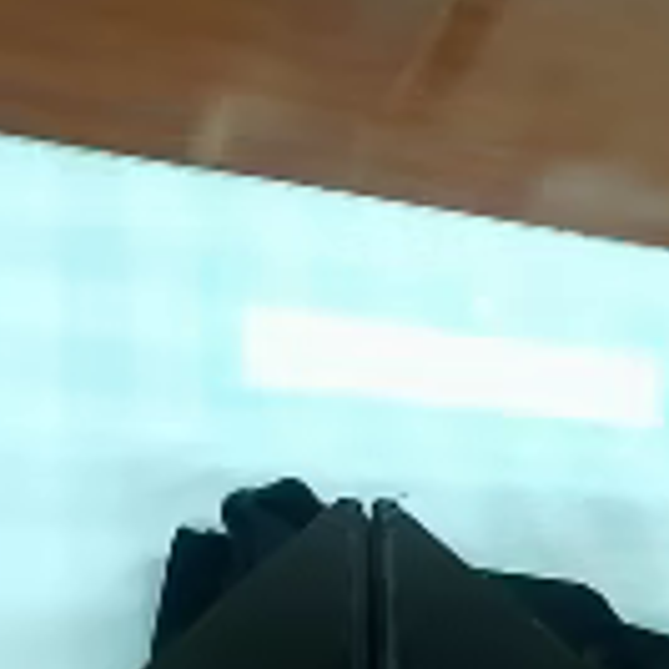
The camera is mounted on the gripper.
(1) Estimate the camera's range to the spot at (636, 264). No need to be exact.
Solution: 858mm
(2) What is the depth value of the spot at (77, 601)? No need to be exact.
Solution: 553mm
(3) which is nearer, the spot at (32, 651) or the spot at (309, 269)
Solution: the spot at (32, 651)
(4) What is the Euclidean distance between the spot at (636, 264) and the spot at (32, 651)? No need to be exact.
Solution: 513mm
